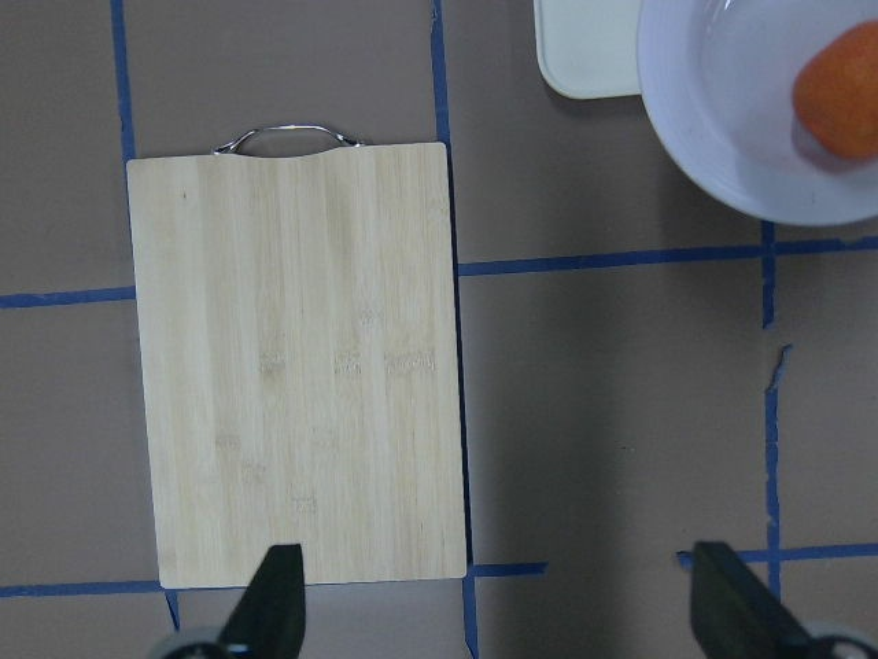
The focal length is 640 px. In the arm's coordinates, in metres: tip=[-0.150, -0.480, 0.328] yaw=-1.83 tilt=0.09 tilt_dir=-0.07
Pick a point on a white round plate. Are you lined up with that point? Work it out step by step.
White round plate: pixel (720, 62)
Going straight down, the gripper lands at: (469, 393)
Error right in the image ≈ 0.159 m
Error up in the image ≈ 0.214 m
Image right, in the arm's axes = (cos(yaw), sin(yaw)) = (cos(-1.83), sin(-1.83)) = (-0.256, -0.967)
Image up, in the arm's axes = (-sin(yaw), cos(yaw)) = (0.967, -0.256)
Move = error right · image right + error up · image up = 0.159 · (-0.256, -0.967) + 0.214 · (0.967, -0.256) = (0.166, -0.209) m
New position = tip + move = (-0.150, -0.480) + (0.166, -0.209) = (0.016, -0.689) m
Length of the move = √(0.166² + (-0.209)²) = 0.267 m
Lined up (within 0.02 m)? 0.267 ≥ 0.02, so no
